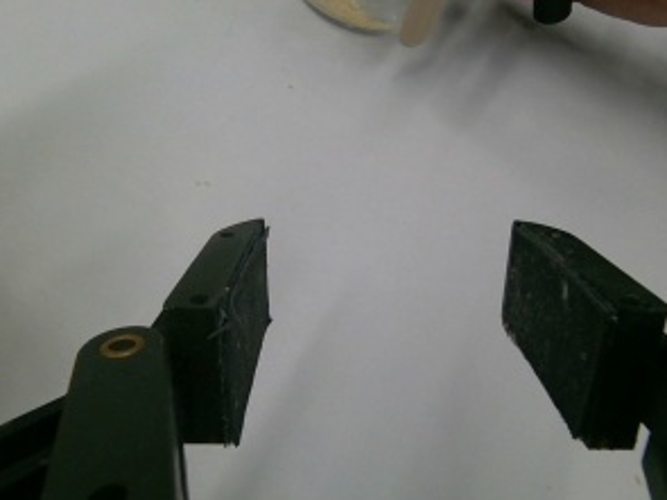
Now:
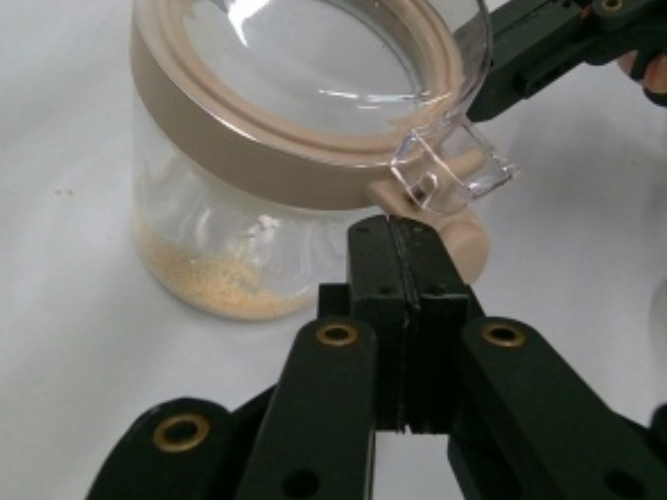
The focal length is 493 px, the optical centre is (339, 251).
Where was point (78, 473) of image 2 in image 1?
hidden
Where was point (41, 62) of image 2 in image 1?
[176, 78]
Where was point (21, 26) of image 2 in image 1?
[158, 48]
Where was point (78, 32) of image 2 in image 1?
[201, 52]
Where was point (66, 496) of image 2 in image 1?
hidden
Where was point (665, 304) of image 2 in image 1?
out of view
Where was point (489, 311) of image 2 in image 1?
hidden
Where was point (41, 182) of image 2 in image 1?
[184, 175]
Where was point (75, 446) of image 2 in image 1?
hidden
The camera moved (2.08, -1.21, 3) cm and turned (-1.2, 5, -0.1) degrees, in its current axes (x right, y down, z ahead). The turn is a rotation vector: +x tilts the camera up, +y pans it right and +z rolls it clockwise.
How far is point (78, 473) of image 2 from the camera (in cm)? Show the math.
Match in image 1: hidden, so can't triangulate
Depth: about 13.6 cm
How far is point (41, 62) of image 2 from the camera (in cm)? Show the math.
Match in image 1: (176, 78)
Lens distortion: small
Without the rotation = (176, 78) rotated by (1.2, -5, 0.1) degrees = (126, 60)
Disparity in x = 126 - 41 = 85 px
Pixels from centre = 126 - 339 = -213 px
Depth = (focal length * move right - pixels from centre * move ahead) / disparity = (493 * 2.08 - (-213) * 3) / 85 = (1025.44 - (-639)) / 85 = 1664.44 / 85 = 19.6 cm
